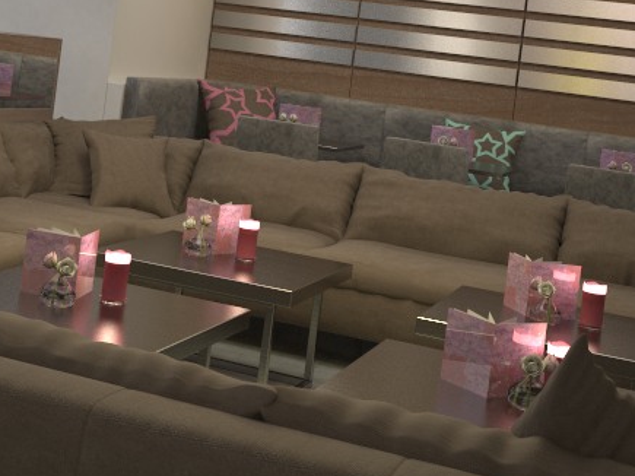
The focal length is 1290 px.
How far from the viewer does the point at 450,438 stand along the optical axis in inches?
66.9

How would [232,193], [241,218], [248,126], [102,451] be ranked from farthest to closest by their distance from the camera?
[248,126] > [232,193] > [241,218] > [102,451]

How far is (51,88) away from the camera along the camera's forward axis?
5768mm

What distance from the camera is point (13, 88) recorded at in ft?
17.9

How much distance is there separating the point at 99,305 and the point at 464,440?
66.4 inches

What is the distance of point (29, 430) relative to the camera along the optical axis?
1688 millimetres

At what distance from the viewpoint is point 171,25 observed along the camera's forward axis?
6.93 meters

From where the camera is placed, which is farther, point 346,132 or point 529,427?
point 346,132

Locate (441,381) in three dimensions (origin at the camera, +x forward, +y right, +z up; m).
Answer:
(2.99, 0.27, -0.31)

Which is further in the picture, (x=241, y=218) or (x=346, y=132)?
(x=346, y=132)

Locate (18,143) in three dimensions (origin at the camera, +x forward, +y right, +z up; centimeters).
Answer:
(501, -117, 36)

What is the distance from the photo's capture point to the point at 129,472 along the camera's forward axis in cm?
165

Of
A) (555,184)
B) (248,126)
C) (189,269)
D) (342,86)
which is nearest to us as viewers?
(189,269)

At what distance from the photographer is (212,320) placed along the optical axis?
325 centimetres

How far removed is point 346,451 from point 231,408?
179 millimetres

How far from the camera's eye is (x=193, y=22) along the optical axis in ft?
23.7

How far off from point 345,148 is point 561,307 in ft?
8.04

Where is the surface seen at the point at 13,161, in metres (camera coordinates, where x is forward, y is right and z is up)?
(4.99, -1.18, 0.29)

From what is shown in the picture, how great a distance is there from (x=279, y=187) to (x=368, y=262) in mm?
691

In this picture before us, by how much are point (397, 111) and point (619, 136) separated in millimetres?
1136

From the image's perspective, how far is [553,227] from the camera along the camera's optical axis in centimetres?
494

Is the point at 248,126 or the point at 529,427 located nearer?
the point at 529,427

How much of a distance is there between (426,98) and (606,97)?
3.08 feet
